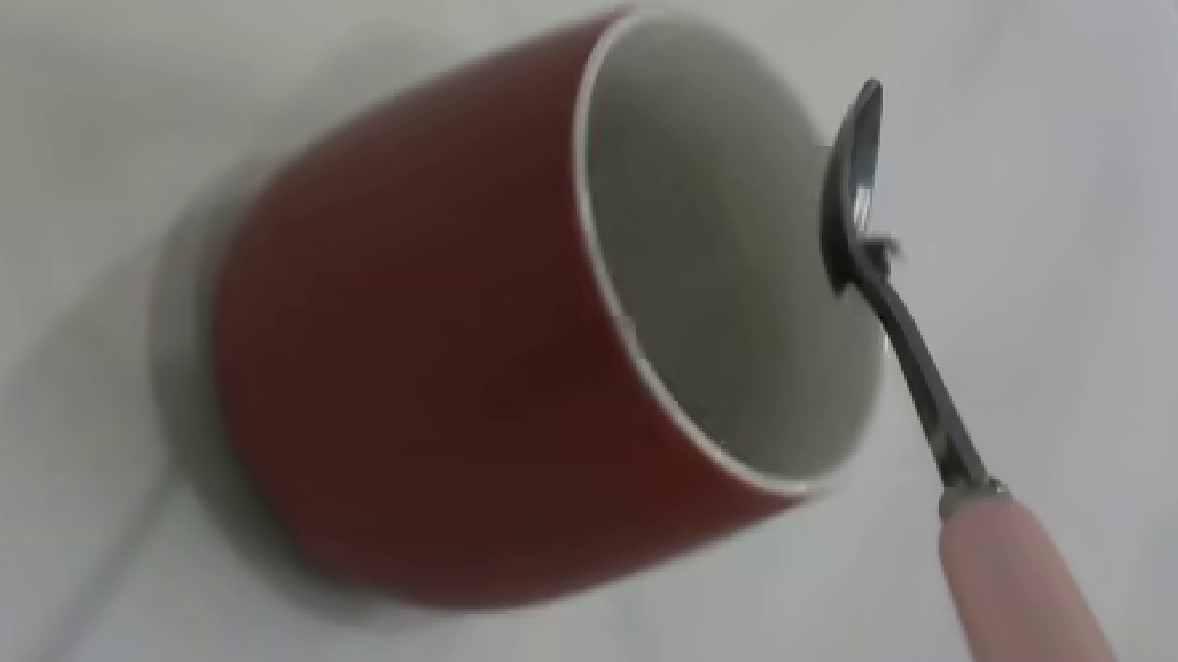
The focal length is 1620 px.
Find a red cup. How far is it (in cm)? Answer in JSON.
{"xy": [538, 349], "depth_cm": 23.4}
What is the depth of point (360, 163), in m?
0.258
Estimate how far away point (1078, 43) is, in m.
0.652
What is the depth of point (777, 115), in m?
0.288
